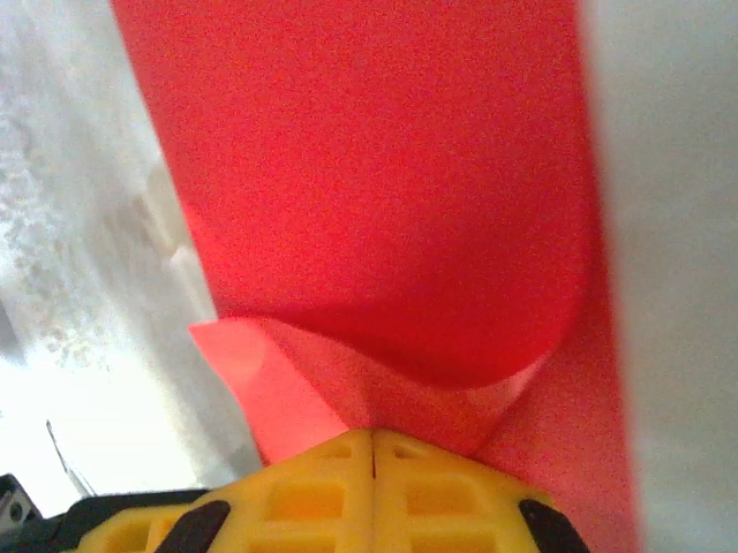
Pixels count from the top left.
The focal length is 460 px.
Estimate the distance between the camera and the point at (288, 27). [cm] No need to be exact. ~7 cm
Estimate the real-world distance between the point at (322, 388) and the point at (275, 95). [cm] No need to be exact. ~6 cm
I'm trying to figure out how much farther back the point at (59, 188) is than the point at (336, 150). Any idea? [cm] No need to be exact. ~13 cm
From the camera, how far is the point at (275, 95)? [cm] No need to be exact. ~8 cm
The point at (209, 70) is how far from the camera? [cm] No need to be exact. ~9 cm
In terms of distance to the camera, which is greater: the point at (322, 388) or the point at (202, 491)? the point at (202, 491)
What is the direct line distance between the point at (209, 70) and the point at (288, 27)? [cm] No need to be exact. ~3 cm
